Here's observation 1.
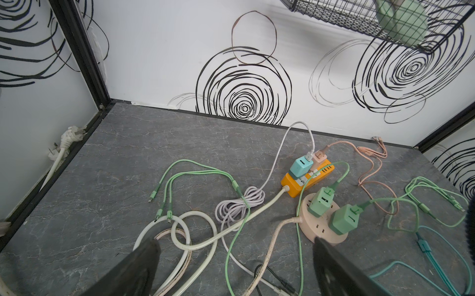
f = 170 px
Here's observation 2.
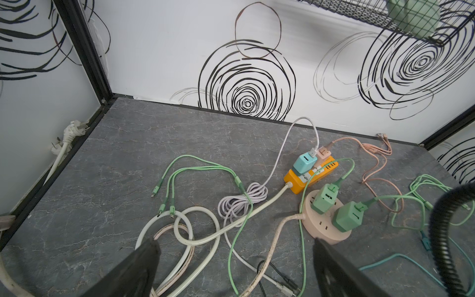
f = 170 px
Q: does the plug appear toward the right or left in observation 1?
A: Right.
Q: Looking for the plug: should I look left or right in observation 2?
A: Right.
